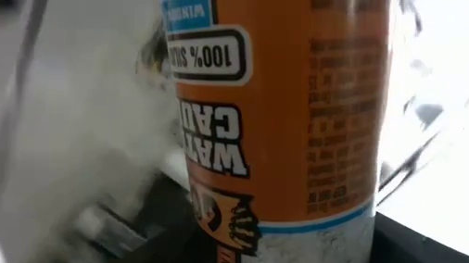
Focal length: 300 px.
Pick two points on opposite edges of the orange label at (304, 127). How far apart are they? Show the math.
Real span ≈ 4.3 cm
Opposite edges: (183, 127), (378, 127)
Span in pixels = 378 − 183 = 195 px
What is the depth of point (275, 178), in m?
0.060
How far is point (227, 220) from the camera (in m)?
0.067
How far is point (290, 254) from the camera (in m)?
0.065
